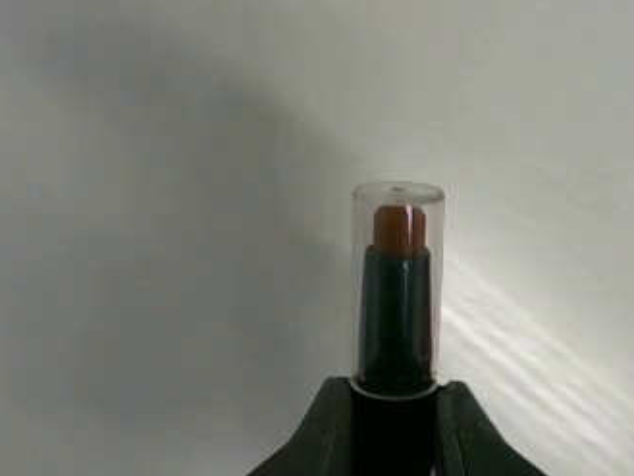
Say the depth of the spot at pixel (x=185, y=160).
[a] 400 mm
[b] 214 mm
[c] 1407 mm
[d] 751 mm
b
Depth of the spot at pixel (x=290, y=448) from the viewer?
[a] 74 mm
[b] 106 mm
b
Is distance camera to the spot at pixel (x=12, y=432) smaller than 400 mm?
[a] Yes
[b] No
a
